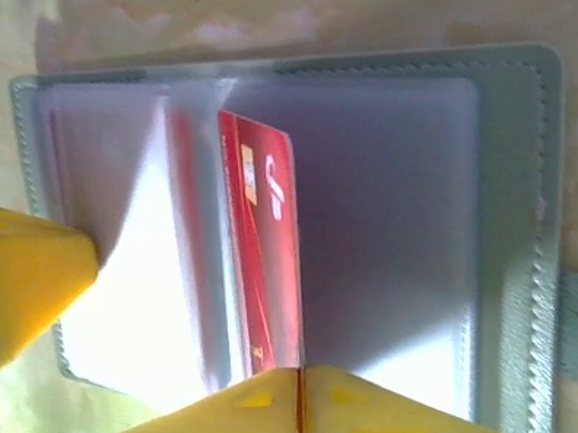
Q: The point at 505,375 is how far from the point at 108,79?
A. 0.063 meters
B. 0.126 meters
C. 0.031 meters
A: B
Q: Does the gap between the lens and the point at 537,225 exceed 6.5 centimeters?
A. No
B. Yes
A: B
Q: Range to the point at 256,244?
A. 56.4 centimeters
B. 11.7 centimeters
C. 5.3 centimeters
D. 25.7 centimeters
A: B
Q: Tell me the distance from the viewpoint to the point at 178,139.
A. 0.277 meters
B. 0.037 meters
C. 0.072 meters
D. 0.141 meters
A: D
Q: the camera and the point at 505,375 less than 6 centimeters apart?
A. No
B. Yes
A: A
